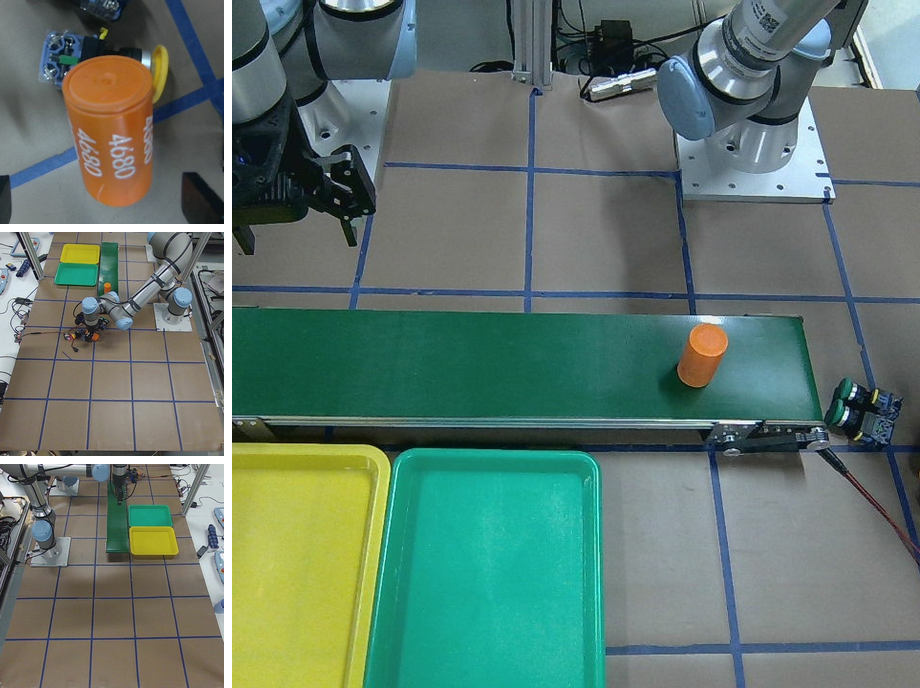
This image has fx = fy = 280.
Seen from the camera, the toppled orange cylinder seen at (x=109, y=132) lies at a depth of 5 in.
